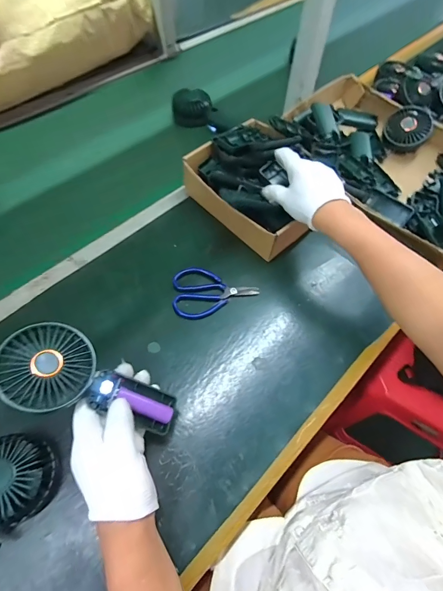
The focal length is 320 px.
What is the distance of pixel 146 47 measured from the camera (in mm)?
869

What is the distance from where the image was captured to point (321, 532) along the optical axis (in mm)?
285

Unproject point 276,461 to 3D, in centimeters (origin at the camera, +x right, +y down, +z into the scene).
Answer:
(6.8, 20.4, 39.6)

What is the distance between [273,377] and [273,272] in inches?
6.67

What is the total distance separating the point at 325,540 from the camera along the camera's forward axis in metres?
0.27

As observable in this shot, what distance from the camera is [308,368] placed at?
44.7 cm

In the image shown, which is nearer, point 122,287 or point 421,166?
point 122,287

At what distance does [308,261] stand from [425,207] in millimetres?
227

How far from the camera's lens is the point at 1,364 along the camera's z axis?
0.992 ft

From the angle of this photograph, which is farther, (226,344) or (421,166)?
(421,166)

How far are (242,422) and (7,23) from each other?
0.87 m

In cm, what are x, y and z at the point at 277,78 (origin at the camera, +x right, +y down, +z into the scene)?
(12.7, -49.1, 73.8)

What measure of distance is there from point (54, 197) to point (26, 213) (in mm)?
79

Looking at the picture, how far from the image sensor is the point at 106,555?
0.29m

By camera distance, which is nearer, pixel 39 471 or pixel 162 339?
pixel 39 471

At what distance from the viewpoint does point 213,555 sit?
34.8cm

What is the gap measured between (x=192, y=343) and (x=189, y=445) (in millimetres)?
132

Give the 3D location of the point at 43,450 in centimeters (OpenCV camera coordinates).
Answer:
(-19.8, 17.3, 36.1)

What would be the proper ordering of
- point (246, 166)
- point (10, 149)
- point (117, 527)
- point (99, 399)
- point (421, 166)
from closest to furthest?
point (117, 527), point (99, 399), point (246, 166), point (421, 166), point (10, 149)

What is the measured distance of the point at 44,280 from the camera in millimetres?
500

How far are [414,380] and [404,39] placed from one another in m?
1.66

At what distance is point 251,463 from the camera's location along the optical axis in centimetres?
39.1

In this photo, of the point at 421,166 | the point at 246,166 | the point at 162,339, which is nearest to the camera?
the point at 162,339
